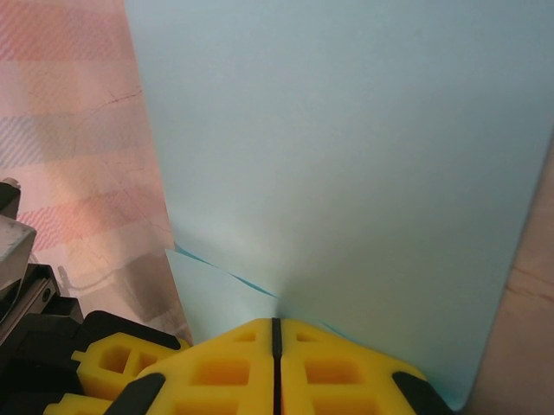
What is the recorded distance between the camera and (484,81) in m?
0.045

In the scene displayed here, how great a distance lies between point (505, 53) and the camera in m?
0.042

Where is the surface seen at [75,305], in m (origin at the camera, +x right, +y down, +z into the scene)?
(-0.096, 0.047, 0.165)

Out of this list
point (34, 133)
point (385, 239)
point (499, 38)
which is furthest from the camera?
point (34, 133)

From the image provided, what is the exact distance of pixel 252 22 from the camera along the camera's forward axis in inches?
2.80

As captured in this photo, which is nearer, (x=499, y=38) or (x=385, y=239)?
(x=499, y=38)

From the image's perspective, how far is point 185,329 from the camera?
0.483 feet

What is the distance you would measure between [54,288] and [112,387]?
65 millimetres

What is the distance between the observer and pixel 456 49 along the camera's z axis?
1.82 inches

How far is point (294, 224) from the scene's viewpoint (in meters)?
0.078

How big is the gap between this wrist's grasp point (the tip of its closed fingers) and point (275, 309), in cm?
0.7

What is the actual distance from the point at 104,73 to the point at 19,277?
82 millimetres

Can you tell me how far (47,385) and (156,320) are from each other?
2.22 inches

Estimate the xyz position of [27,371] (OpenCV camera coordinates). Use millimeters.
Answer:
(-85, 56, 117)

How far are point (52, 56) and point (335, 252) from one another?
0.615ft

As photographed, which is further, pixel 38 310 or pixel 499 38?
pixel 38 310

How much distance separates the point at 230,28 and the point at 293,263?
5.6cm

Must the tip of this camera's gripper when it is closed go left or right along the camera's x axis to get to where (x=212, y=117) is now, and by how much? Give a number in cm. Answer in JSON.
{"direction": "left", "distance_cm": 1.7}

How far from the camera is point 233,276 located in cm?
10.4

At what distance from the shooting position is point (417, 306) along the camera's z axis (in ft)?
0.203

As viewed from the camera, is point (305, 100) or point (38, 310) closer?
point (305, 100)

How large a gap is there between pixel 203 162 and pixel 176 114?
0.018 meters

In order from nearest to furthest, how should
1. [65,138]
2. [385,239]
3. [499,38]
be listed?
1. [499,38]
2. [385,239]
3. [65,138]

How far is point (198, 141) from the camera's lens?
9.7 centimetres

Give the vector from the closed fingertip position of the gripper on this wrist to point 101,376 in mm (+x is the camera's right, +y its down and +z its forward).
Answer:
(-63, 25, 28)

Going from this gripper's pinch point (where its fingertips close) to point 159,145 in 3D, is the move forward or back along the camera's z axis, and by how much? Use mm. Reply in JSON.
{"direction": "forward", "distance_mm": 22}

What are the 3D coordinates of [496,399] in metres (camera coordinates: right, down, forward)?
(0.037, 0.032, 0.056)
